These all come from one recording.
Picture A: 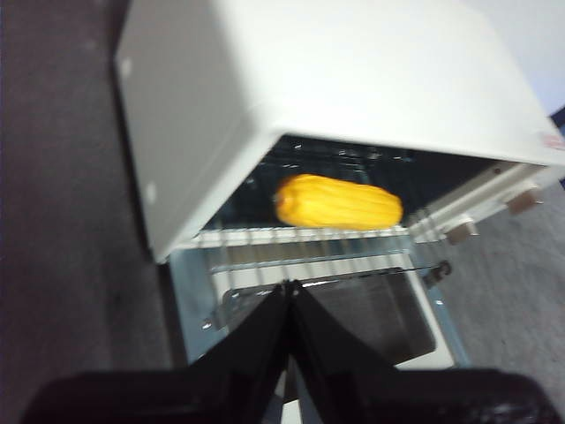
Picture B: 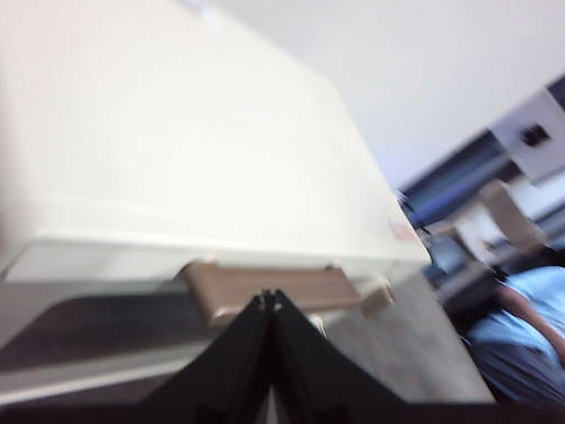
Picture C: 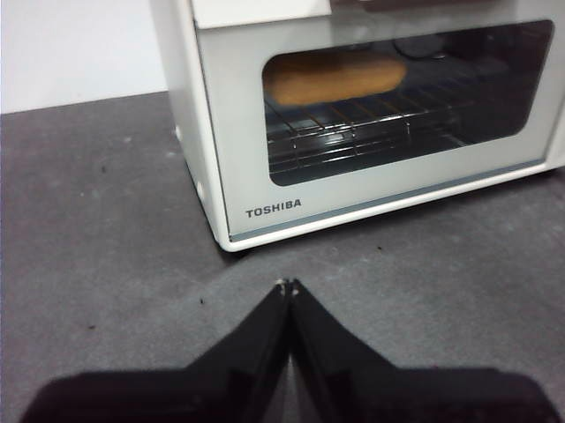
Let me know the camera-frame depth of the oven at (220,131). 0.239 metres.
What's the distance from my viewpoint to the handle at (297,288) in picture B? 0.271 metres.
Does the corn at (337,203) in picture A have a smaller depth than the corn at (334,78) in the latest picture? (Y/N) N.
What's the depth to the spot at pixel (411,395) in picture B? 0.720 metres.
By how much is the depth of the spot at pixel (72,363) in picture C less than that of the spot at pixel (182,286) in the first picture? 0.088 metres.
